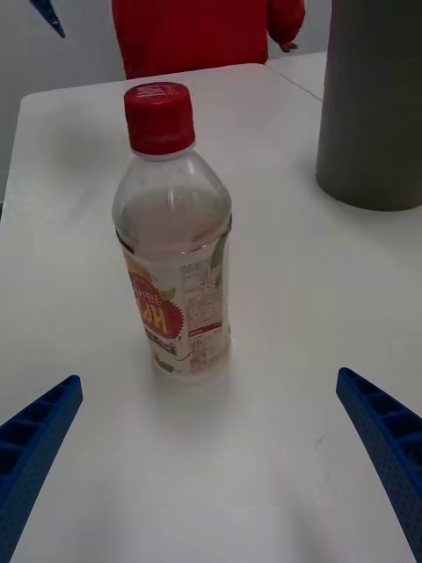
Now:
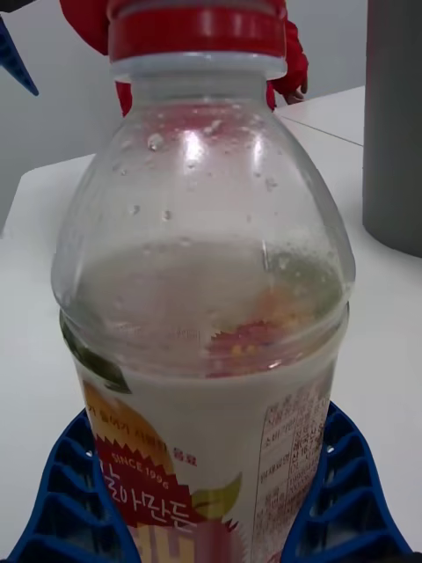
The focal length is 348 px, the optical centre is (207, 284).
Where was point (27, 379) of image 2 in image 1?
[51, 264]
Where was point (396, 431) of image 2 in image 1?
[299, 308]
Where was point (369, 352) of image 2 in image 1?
[295, 264]
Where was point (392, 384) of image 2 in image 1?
[304, 283]
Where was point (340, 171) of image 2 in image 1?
[309, 130]
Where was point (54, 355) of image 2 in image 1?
[70, 250]
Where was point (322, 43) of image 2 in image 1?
out of view
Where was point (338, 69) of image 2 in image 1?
hidden
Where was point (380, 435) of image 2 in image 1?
[288, 310]
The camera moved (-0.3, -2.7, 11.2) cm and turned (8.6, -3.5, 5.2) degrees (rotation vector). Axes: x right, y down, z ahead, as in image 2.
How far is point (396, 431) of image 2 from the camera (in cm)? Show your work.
In image 1: (299, 308)
Lens distortion: small
Without the rotation = (299, 308) rotated by (-8.6, 3.5, -5.2) degrees = (329, 352)
Parallax in y = 352 - 431 = -79 px
Pixels from centre = 352 - 284 = 68 px
Depth = (focal length × move down - pixels from centre × move ahead) / parallax = (348 × (-2.7) - 68 × 11.2) / (-79) = (-939.6 - 761.6) / (-79) = -1701.2 / (-79) = 21.5 cm
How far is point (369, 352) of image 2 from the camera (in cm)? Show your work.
In image 1: (295, 264)
Lens distortion: small
Without the rotation = (295, 264) rotated by (-8.6, 3.5, -5.2) degrees = (318, 307)
Parallax in x = 318 - 369 = -51 px
Pixels from centre = 318 - 207 = 111 px
Depth = (focal length × move right - pixels from centre × move ahead) / parallax = (348 × (-0.3) - 111 × 11.2) / (-51) = (-104.4 - 1243.2) / (-51) = -1347.6 / (-51) = 26.4 cm
